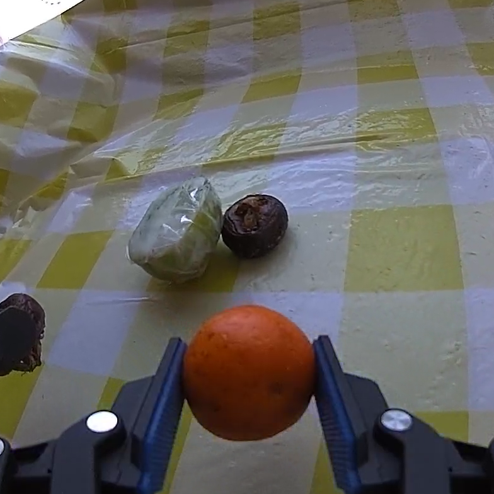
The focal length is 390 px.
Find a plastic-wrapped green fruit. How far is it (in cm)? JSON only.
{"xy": [174, 240], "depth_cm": 18.1}
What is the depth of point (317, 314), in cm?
17.3
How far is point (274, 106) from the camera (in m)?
0.328
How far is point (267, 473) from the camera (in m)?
0.131
